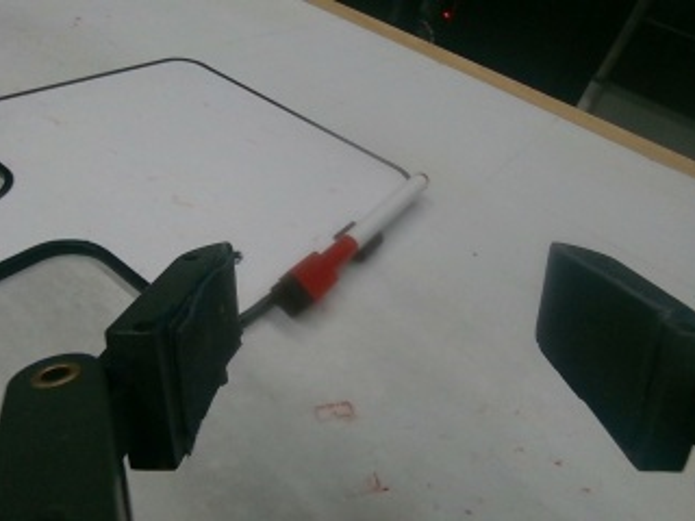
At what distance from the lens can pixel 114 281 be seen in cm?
18.6

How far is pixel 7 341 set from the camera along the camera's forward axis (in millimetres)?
159

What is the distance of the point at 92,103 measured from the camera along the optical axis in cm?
27.1

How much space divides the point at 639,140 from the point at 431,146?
0.25 meters

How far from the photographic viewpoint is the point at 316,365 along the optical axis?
17.6 centimetres

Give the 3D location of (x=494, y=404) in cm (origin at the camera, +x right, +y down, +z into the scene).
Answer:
(5.6, 5.5, 17.8)

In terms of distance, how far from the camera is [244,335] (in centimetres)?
17.9

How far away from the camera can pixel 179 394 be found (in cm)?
7.4

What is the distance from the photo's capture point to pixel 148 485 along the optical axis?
13.6 centimetres

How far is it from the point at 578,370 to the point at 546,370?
11.5 cm

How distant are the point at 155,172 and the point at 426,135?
0.18 m

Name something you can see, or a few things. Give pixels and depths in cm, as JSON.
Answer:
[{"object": "marker", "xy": [359, 246], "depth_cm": 21.7}, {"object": "board", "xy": [142, 153], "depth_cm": 24.5}]

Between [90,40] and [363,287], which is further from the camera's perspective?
[90,40]

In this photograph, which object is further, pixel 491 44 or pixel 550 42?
pixel 491 44

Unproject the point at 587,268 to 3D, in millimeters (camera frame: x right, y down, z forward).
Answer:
(45, 1, 88)

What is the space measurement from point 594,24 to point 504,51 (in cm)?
30.5

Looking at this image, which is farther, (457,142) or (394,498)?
(457,142)

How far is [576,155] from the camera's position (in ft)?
1.15
